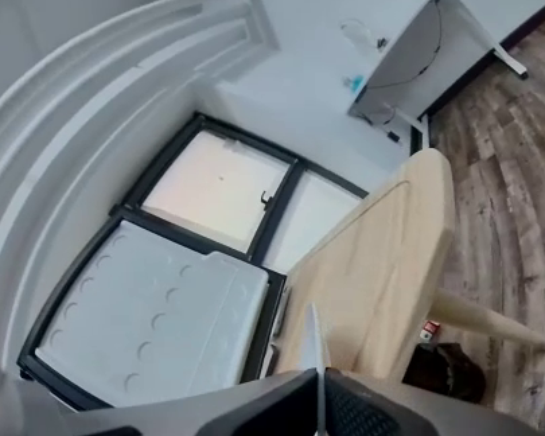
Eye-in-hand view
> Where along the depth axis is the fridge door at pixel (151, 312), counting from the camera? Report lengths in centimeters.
About 36 centimeters.
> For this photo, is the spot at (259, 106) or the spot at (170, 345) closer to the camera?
The spot at (170, 345).
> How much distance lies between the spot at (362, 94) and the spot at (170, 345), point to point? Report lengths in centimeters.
About 180 centimeters.
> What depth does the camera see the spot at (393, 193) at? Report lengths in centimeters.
About 20 centimeters.
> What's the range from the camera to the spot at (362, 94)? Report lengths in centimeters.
About 140 centimeters.
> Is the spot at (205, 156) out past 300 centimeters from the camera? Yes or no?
No.
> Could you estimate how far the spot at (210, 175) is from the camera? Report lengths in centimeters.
About 139 centimeters.
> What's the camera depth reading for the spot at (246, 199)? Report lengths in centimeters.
About 136 centimeters.
